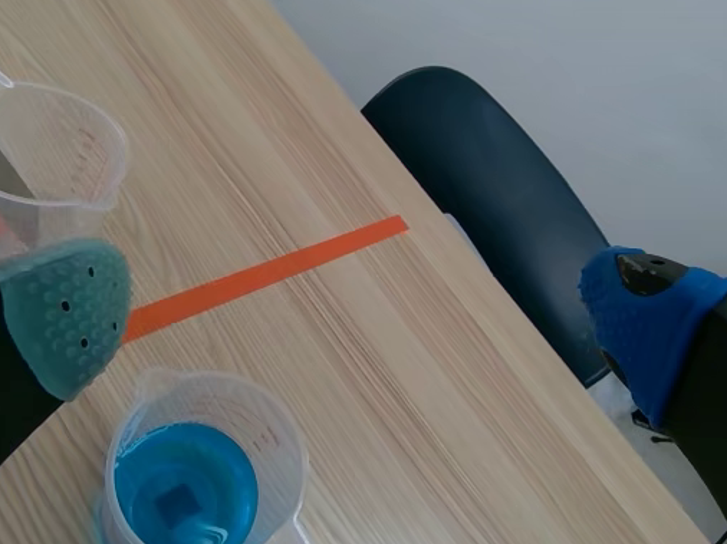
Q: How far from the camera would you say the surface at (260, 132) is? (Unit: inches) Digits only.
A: 21.7
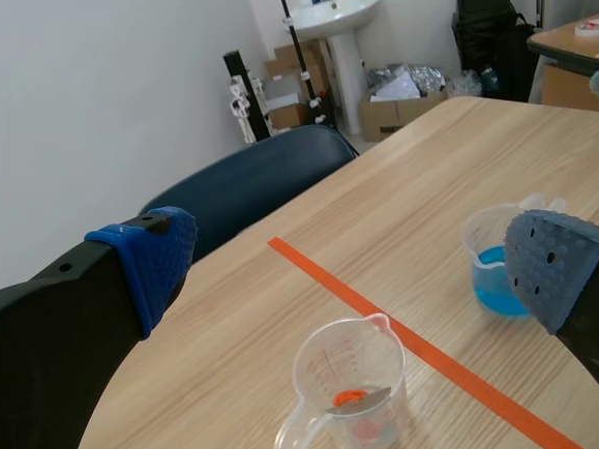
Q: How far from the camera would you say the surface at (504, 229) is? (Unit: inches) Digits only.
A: 17.1
